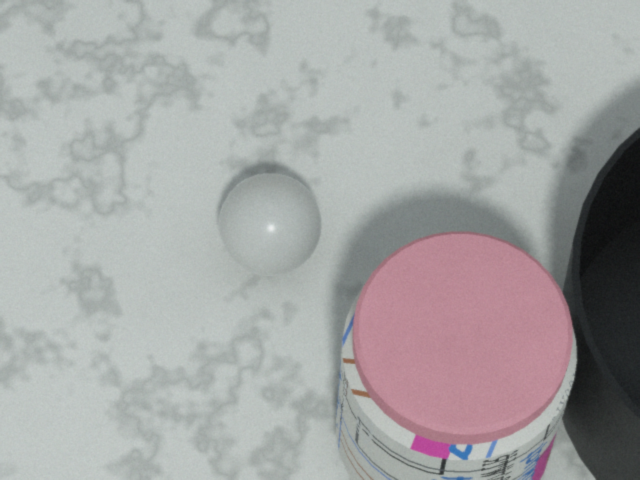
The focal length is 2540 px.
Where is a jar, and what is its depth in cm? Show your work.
Pixel: (454, 364)
Opposite edges: (341, 355), (576, 355)
Apparent size = 576 - 341 = 235 px
True size: about 8.9 cm
Depth = focal length * true size / apparent size = 2540 * 8.9 / 235 = 96.2 cm
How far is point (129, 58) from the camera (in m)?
1.11
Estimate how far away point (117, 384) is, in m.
1.05
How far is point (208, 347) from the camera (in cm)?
105.6
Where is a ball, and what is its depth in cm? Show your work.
Pixel: (270, 224)
Opposite edges: (270, 173), (270, 275)
Apparent size = 275 - 173 = 102 px
True size: about 4.2 cm
Depth = focal length * true size / apparent size = 2540 * 4.2 / 102 = 104.6 cm
